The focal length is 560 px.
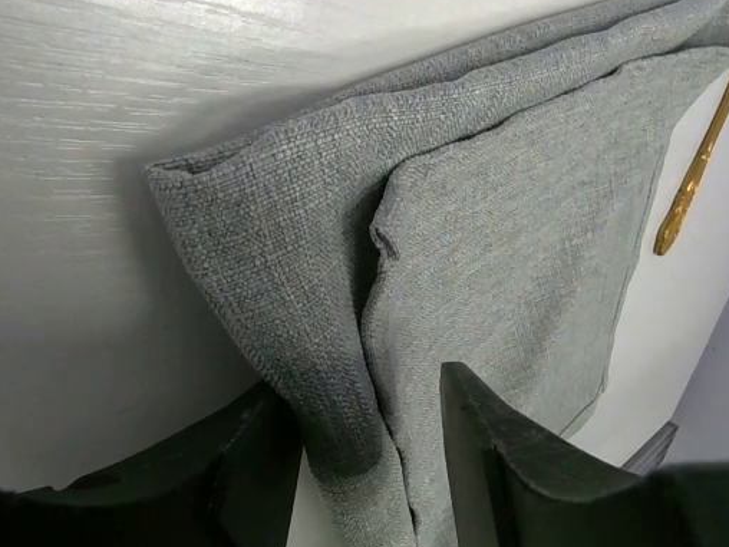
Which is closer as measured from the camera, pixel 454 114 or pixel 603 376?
pixel 454 114

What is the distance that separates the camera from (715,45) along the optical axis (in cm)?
23.4

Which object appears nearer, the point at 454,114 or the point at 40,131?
the point at 40,131

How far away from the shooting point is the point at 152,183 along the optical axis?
96mm

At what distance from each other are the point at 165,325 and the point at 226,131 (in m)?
0.040

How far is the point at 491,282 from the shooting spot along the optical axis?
0.188 meters

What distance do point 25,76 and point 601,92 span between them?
16.5 cm

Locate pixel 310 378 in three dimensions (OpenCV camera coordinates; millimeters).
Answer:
(-12, 23, 123)

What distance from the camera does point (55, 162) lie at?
0.089 m

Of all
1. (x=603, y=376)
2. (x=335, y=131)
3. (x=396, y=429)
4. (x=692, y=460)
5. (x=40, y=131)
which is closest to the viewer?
(x=40, y=131)

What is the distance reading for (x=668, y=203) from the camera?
0.316 m

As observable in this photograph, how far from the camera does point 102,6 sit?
0.281 feet

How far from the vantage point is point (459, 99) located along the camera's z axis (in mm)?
135

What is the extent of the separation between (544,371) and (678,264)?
0.200m

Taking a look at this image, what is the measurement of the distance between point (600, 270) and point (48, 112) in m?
0.238

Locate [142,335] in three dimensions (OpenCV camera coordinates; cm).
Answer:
(-4.3, 1.2, 11.1)

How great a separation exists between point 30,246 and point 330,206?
0.174 feet

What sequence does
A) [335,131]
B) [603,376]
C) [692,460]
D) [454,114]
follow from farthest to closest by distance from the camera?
[692,460], [603,376], [454,114], [335,131]

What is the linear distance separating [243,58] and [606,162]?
164mm

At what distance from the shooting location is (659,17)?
0.628ft

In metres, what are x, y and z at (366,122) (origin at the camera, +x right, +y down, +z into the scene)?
(0.001, -0.031, 0.117)

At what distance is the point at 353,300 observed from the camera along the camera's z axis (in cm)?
13.4

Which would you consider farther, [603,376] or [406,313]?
[603,376]
